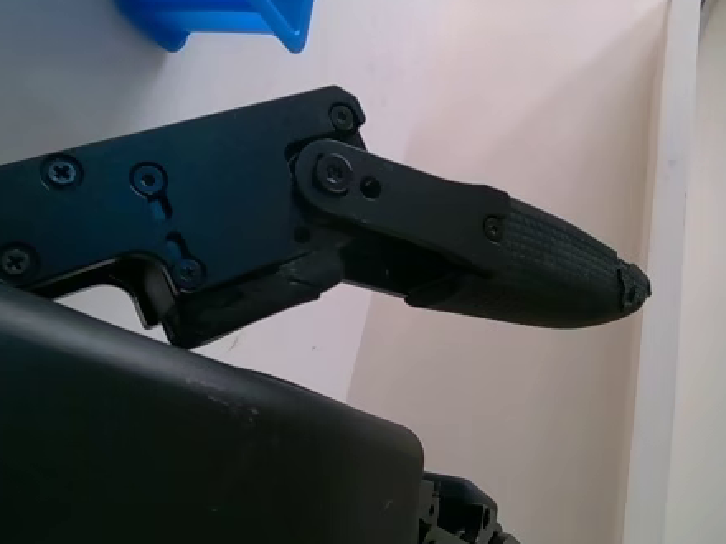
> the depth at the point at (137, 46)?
11.4 inches
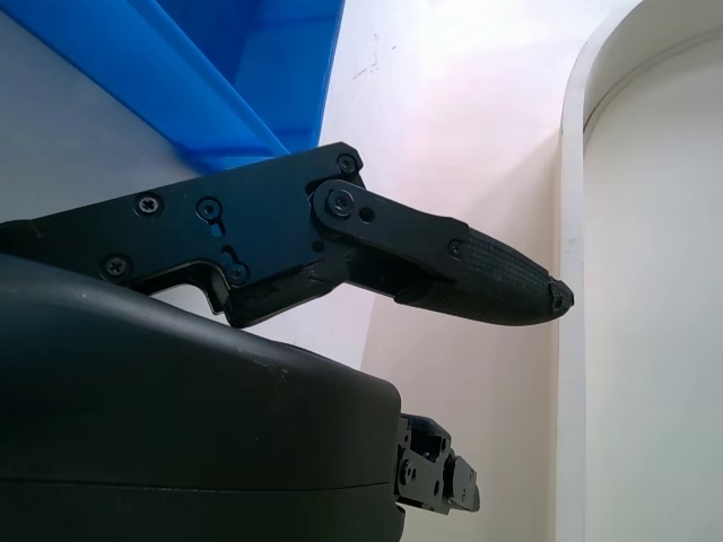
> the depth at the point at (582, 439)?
19.7 inches
